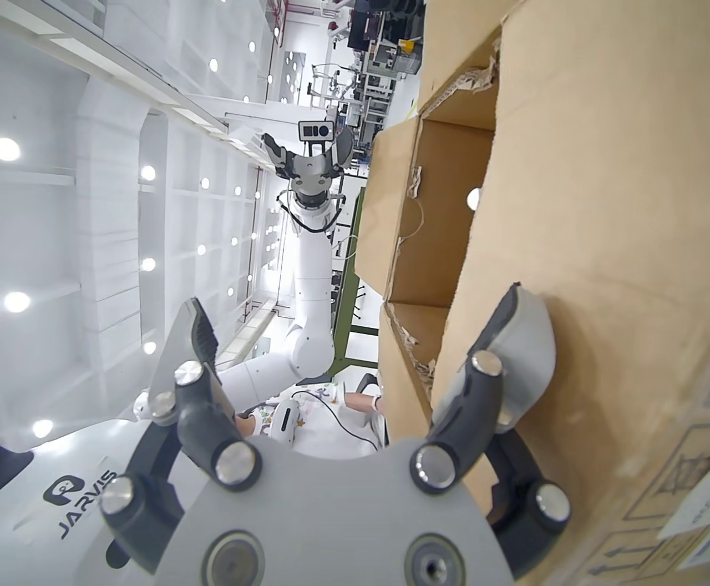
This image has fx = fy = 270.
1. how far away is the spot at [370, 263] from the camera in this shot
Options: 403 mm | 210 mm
403 mm
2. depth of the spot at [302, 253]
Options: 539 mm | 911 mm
539 mm
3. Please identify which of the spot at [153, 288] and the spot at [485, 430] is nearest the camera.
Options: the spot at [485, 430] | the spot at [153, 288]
the spot at [485, 430]
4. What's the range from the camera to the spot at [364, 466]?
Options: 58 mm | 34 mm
58 mm
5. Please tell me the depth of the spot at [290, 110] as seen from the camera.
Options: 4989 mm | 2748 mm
4989 mm
